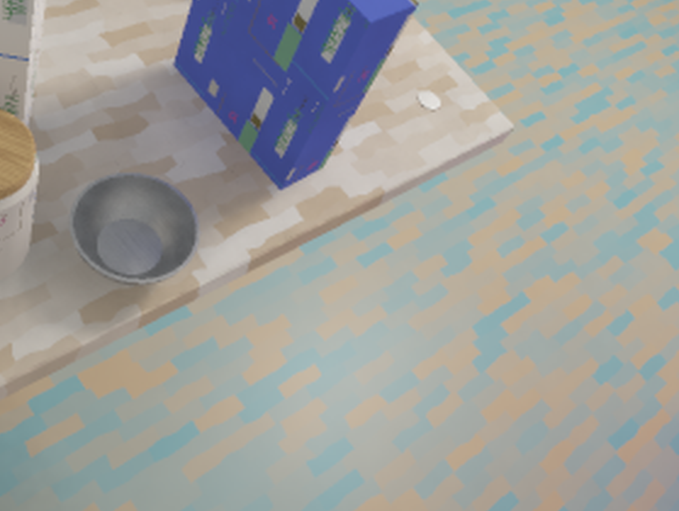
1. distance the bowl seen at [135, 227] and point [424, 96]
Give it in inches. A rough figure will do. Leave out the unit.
14
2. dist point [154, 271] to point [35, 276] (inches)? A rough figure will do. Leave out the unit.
3
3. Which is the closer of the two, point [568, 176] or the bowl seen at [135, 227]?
bowl seen at [135, 227]
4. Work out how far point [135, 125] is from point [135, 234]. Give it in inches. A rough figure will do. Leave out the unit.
5
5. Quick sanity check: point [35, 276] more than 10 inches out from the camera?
Yes
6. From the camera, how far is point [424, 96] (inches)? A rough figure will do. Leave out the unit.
34
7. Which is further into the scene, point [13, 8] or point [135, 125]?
point [135, 125]
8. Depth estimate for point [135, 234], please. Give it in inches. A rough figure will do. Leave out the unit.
25
